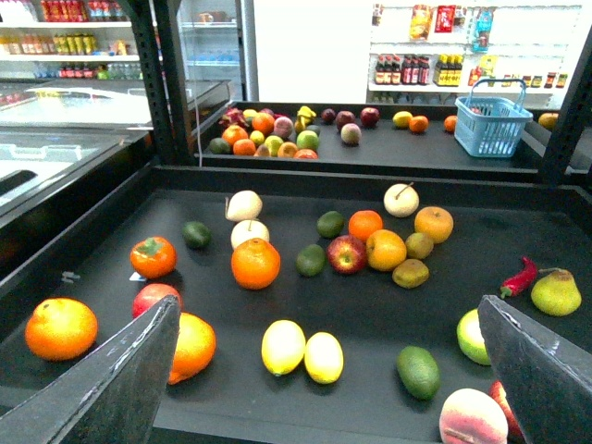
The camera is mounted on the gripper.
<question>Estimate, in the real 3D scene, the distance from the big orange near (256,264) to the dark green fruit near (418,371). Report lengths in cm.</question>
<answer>33.3 centimetres.</answer>
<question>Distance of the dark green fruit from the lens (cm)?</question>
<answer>51.4 centimetres.</answer>
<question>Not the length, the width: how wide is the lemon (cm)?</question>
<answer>6.0 centimetres.</answer>
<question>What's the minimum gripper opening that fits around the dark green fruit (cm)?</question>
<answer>5.5 centimetres.</answer>
